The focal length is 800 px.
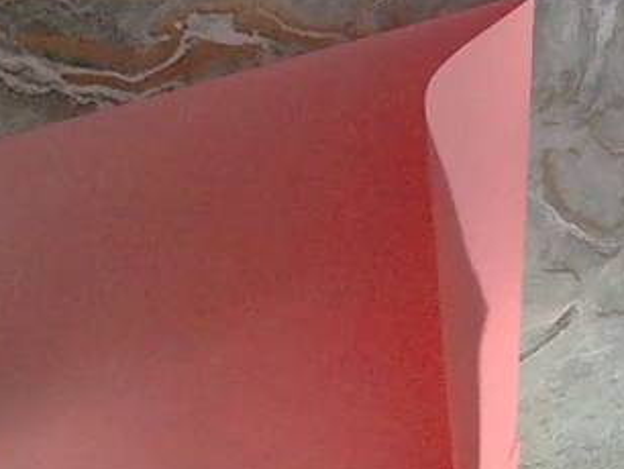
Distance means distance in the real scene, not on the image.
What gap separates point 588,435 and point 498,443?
5.4 cm

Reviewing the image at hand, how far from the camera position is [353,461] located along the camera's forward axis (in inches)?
5.45

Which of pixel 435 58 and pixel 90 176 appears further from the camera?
pixel 435 58

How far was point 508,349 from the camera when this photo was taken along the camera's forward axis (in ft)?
0.558

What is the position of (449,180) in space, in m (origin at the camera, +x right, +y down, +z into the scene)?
(0.023, -0.009, 0.133)

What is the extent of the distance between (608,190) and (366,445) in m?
0.081

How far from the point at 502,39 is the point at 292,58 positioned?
42 millimetres

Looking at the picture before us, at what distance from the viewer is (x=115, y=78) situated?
3.58 inches

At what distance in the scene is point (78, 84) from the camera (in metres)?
0.089

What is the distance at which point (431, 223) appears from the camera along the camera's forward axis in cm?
13.0

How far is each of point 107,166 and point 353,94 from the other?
35mm

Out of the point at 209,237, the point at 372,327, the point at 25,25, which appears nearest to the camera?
the point at 25,25

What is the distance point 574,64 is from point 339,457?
8.3 cm

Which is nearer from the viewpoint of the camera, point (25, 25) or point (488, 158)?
point (25, 25)

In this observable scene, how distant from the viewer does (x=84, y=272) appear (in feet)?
0.314

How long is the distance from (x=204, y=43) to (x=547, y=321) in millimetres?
113

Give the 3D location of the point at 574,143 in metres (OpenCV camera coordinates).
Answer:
(0.053, -0.018, 0.156)

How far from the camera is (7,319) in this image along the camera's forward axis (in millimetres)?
93

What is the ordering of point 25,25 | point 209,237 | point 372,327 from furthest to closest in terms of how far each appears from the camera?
1. point 372,327
2. point 209,237
3. point 25,25

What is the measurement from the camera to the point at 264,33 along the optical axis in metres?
0.100

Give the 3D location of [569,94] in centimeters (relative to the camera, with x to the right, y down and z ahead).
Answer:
(4.9, -2.7, 14.8)

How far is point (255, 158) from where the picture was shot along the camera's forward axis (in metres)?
0.104
